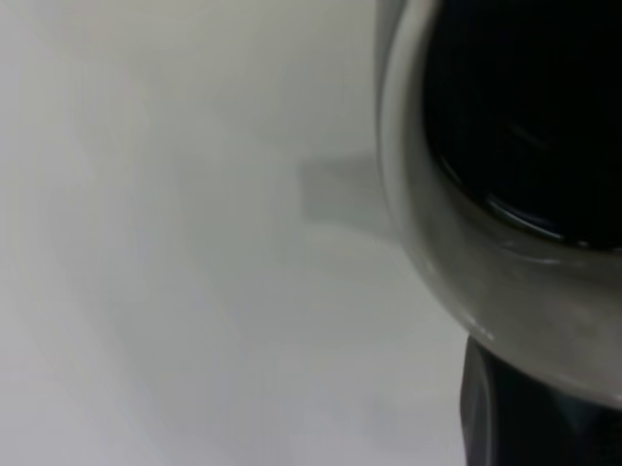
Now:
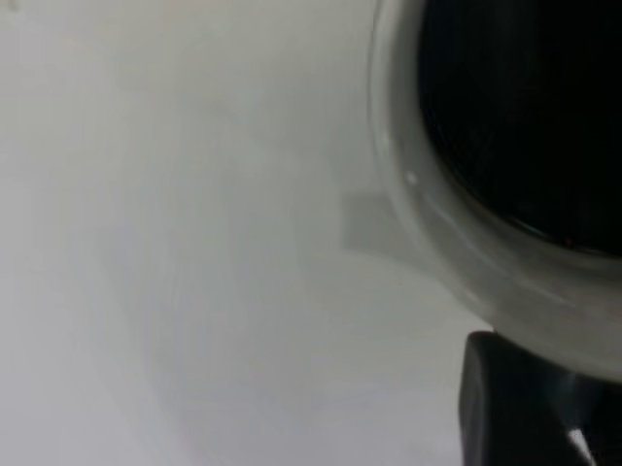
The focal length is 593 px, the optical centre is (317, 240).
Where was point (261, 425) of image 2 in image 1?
[205, 270]
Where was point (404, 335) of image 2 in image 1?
[370, 136]
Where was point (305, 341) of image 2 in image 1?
[252, 156]
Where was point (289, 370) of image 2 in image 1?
[234, 197]
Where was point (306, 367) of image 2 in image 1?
[254, 191]
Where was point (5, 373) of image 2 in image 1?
out of view
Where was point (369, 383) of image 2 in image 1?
[329, 204]
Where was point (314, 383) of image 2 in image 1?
[264, 211]
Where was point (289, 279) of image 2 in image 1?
[228, 72]
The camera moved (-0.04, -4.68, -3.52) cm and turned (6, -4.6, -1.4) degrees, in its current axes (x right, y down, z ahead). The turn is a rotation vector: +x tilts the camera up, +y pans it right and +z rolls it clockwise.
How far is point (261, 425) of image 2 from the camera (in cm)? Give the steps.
Same point in image 1: (205, 270)
Lens distortion: small
With the camera's turn undone = (205, 270) rotated by (-6, 4.6, 1.4) degrees = (251, 330)
Shift in y = 330 - 425 = -95 px
Pixels from centre = 330 - 240 = 90 px
Depth = (focal length · move down - pixels from centre · move ahead) / shift = (593 · (-4.68) - 90 · (-3.52)) / (-95) = (-2775.24 - (-316.8)) / (-95) = -2458.44 / (-95) = 25.9 cm
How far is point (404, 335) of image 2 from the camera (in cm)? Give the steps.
Same point in image 1: (370, 136)
Lens distortion: small
With the camera's turn undone = (370, 136) rotated by (-6, 4.6, 1.4) degrees = (419, 200)
Shift in y = 200 - 335 = -135 px
Pixels from centre = 200 - 240 = -40 px
Depth = (focal length · move down - pixels from centre · move ahead) / shift = (593 · (-4.68) - (-40) · (-3.52)) / (-135) = (-2775.24 - 140.8) / (-135) = -2916.04 / (-135) = 21.6 cm
